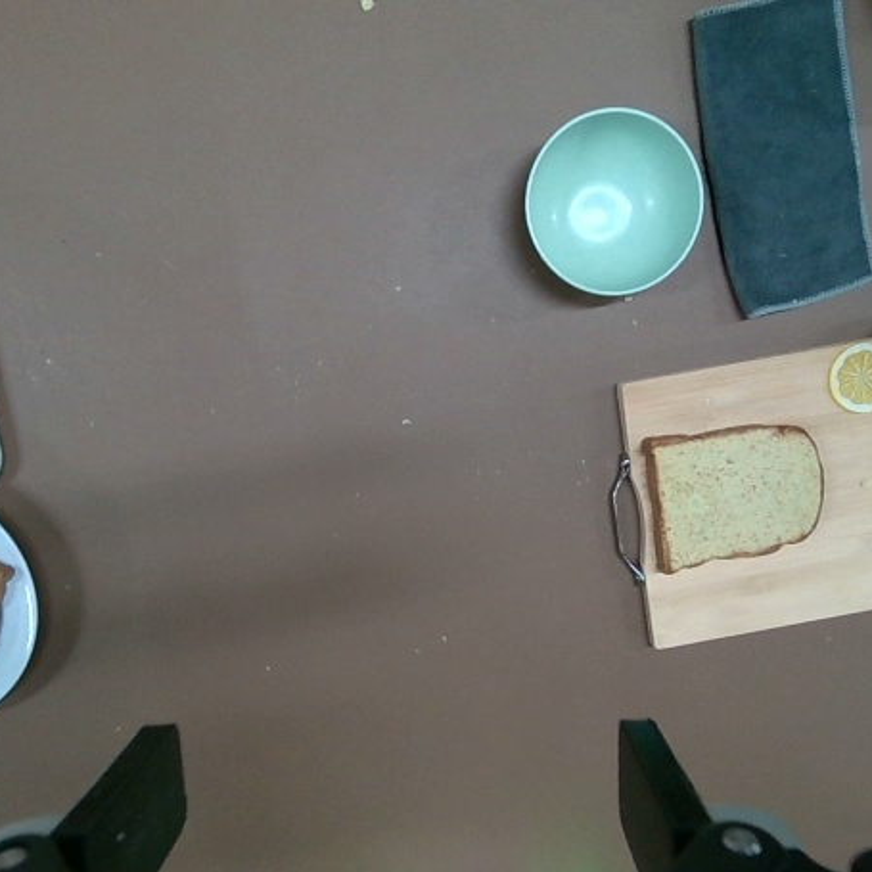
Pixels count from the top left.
i wonder if the slice @ [736, 489] is wider than 0.073 meters
Yes or no?
Yes
How far away does the slice @ [736, 489] sit from the point where this was shot, in metres?
0.634
What depth would a depth sensor at the camera report for the cutting board @ [846, 570], in metres?
0.650
